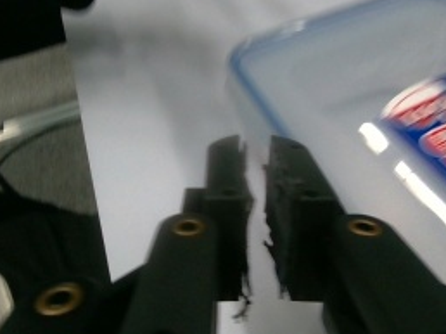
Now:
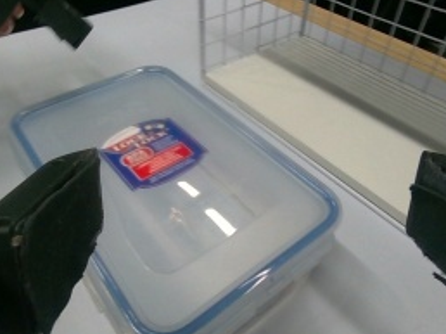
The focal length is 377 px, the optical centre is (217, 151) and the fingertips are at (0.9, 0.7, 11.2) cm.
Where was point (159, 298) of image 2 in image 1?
out of view
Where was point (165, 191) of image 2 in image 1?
out of view
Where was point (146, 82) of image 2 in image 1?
[422, 10]
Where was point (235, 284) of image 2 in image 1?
out of view
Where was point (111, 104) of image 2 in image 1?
[377, 42]
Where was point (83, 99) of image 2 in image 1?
[330, 32]
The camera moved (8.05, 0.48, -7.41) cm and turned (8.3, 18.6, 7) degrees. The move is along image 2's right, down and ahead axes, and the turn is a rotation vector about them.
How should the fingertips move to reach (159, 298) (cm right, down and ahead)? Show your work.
Same point in image 1: out of view, so can't triangulate
Depth ≈ 15.5 cm
Right of the camera = (x - centre x) × depth / focal length = (159 - 217) × 15.5 / 377 = -2.4 cm
Down from the camera = (y - centre y) × depth / focal length = (298 - 151) × 15.5 / 377 = 6.0 cm
From the fingertips = (right, down, depth) - fingertips = (-2.4, 6.0, 15.5) - (0.9, 0.7, 11.2) = (-3.3, 5.3, 4.3) cm
Would the fingertips close on that exact spot? no
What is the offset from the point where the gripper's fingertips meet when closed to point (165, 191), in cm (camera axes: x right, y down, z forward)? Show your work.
Same point in image 1: out of view, so can't triangulate
Depth ≈ 19.7 cm
Right of the camera = (x - centre x) × depth / focal length = (165 - 217) × 19.7 / 377 = -2.7 cm
Down from the camera = (y - centre y) × depth / focal length = (191 - 151) × 19.7 / 377 = 2.1 cm
From the fingertips = (right, down, depth) - fingertips = (-2.7, 2.1, 19.7) - (0.9, 0.7, 11.2) = (-3.6, 1.4, 8.5) cm
Would the fingertips close on that exact spot? no
